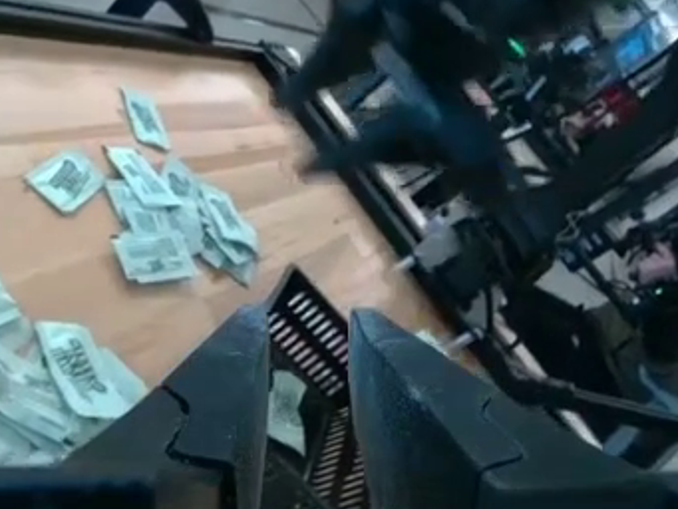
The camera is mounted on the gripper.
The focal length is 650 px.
**Can you measure point [257, 10] to point [333, 233]?
A. 1.638 metres
B. 3.135 metres**
B. 3.135 metres

**How far into the scene is point [462, 171], counting from the camera?
A. 0.206 metres
B. 0.130 metres
C. 0.328 metres
D. 0.082 metres**
C. 0.328 metres

**Tell me how far into the scene point [333, 233] sits, measured from the camera.
A. 0.667 metres
B. 1.410 metres
C. 6.299 metres
D. 2.981 metres**
A. 0.667 metres

